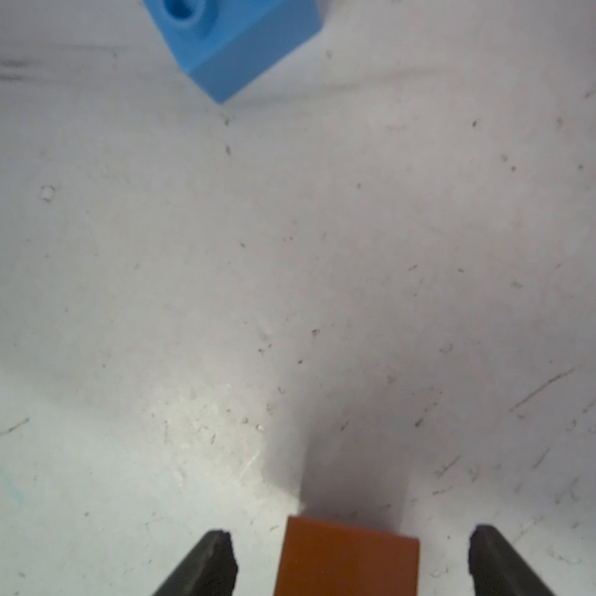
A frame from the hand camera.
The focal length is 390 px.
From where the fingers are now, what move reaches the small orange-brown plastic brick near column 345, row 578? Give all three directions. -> Looks like 1 mm left, 1 mm down and 6 mm back.
